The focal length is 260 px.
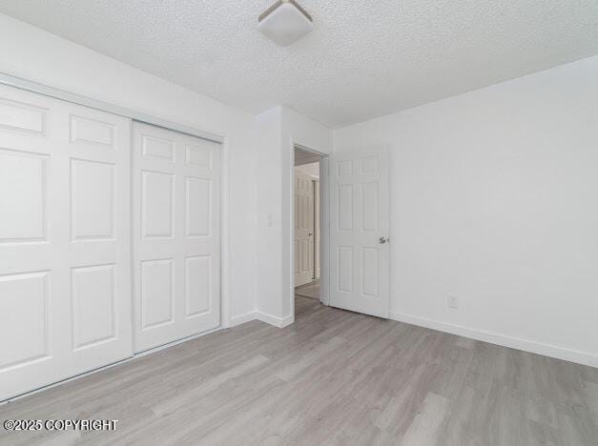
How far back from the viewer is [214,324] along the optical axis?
9.14ft

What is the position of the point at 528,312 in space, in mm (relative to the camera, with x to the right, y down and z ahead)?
(2066, 802, 2332)

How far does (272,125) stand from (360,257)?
6.34 ft

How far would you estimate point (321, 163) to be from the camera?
3.69 meters

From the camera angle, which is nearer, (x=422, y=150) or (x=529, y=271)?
(x=529, y=271)

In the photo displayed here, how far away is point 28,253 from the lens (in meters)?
1.73

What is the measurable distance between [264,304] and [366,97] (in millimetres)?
2562

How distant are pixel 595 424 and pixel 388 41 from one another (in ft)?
8.87

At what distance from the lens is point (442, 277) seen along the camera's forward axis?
279 centimetres

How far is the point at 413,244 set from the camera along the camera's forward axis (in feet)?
9.85

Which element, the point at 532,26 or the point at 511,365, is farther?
the point at 511,365

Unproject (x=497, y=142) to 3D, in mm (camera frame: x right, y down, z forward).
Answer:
(1903, -773, 2488)

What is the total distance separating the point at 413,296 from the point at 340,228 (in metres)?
1.20

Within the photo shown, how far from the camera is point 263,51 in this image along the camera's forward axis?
2.02 m

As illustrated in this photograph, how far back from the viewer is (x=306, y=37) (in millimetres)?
1854

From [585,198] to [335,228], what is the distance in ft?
7.66

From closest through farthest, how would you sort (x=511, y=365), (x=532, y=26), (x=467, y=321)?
(x=532, y=26), (x=511, y=365), (x=467, y=321)

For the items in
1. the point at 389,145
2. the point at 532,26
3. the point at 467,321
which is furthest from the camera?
the point at 389,145

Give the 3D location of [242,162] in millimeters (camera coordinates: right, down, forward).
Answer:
(-659, -709, 3039)

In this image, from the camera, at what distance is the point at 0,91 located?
164cm

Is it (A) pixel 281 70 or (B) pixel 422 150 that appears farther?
(B) pixel 422 150

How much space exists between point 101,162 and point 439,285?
3365mm

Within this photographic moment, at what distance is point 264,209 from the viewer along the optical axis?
3.06m
